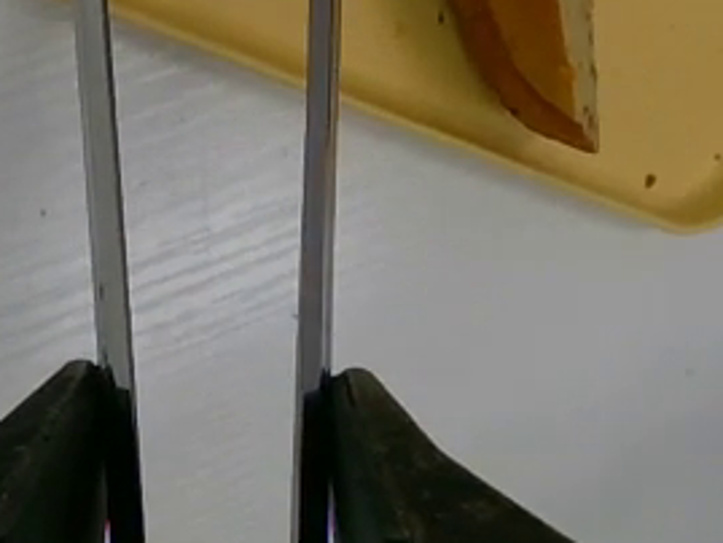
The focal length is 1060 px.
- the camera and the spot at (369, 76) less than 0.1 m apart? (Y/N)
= N
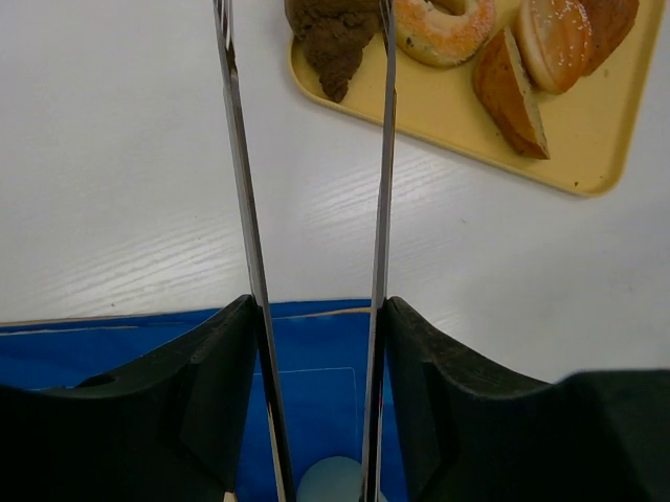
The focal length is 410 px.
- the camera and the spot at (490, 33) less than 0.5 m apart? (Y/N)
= Y
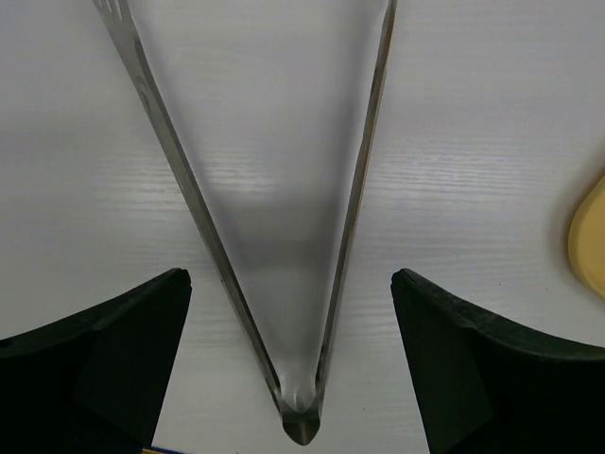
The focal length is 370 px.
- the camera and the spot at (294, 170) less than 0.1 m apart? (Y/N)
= N
